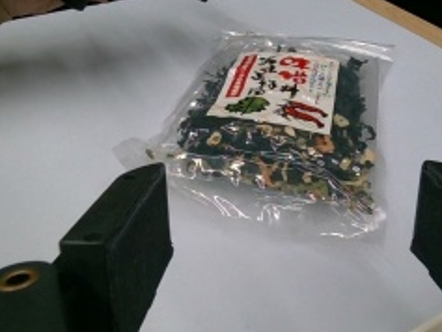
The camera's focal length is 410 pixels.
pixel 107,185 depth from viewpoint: 31.7 centimetres
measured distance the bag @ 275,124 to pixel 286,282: 12.3 centimetres
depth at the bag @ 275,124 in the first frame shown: 31.3 centimetres
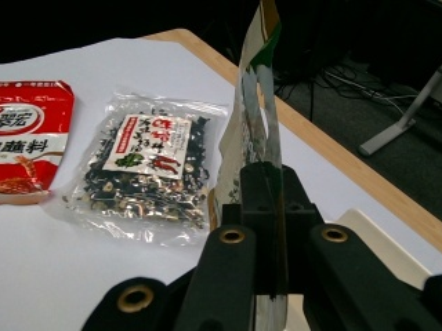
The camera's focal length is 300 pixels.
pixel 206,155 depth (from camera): 43.6 centimetres
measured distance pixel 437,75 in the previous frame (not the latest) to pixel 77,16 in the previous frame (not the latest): 43.6 centimetres
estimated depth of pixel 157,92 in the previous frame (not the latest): 40.1 centimetres
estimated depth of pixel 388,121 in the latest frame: 170.1 centimetres
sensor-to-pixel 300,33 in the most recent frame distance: 154.7 centimetres
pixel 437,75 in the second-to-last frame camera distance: 39.8 centimetres
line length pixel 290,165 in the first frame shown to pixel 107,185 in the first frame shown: 13.9 centimetres
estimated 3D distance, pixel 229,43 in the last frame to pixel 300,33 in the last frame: 38.1 centimetres
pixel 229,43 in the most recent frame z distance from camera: 164.8 centimetres
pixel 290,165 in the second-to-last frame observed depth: 28.9 centimetres
